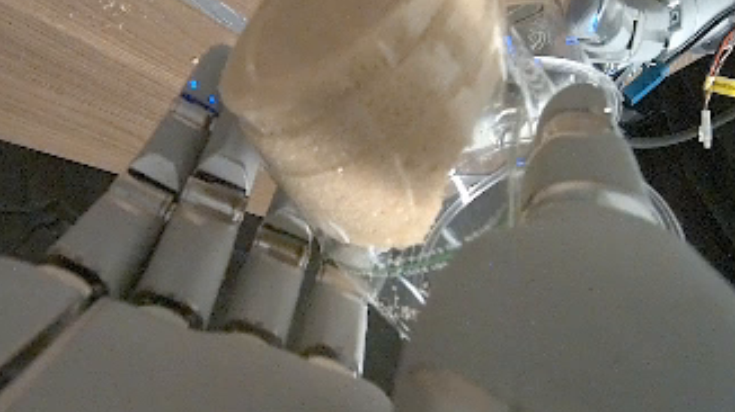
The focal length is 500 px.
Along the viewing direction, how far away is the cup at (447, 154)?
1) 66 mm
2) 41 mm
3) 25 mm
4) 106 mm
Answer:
4
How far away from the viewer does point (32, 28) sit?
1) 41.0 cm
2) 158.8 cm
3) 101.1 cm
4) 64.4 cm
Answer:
1
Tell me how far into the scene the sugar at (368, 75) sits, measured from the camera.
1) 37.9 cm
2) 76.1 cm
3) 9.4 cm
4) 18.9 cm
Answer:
3
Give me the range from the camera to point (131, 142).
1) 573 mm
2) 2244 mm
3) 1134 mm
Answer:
1
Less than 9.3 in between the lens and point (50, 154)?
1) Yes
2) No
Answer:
2
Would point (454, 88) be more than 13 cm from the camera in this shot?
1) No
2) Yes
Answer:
1
